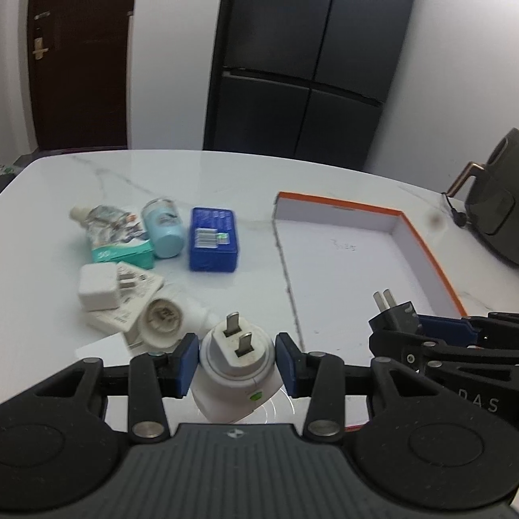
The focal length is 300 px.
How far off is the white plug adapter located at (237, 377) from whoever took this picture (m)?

0.135 m

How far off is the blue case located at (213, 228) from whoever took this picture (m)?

0.367 m

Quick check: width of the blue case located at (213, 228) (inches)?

2.2 in

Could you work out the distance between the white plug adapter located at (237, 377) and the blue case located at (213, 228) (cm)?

25.6 cm

